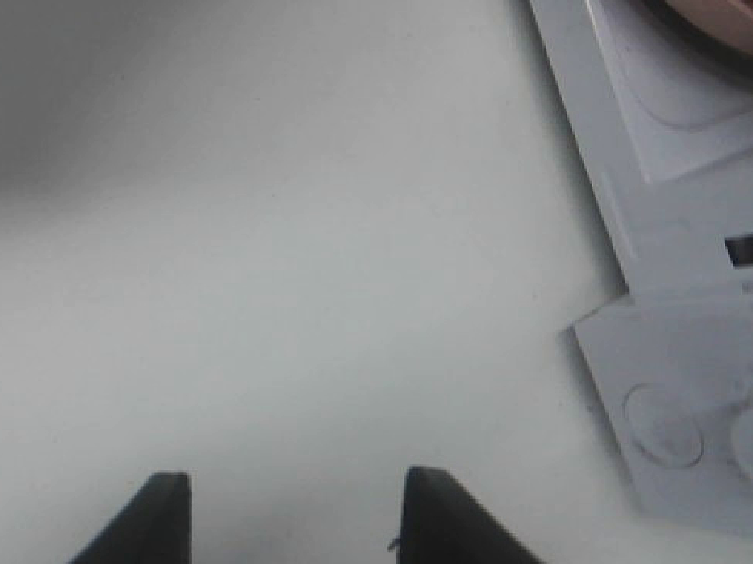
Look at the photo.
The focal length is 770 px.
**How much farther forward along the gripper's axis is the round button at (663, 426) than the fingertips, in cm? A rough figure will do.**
17

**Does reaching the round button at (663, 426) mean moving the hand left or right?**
right

